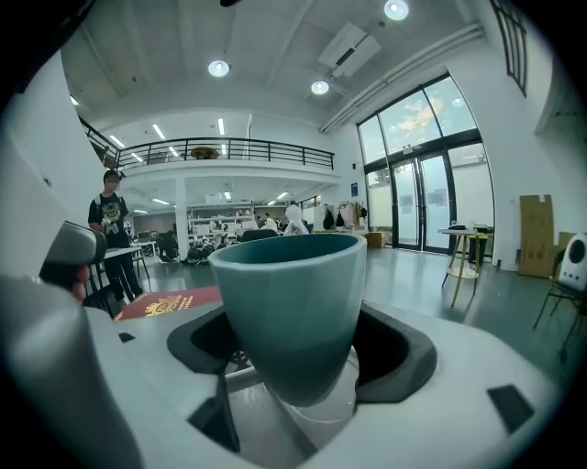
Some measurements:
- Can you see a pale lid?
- no
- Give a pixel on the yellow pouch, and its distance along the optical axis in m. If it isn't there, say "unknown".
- unknown
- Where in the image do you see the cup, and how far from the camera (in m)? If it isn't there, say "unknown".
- x=288, y=301, 0.06 meters
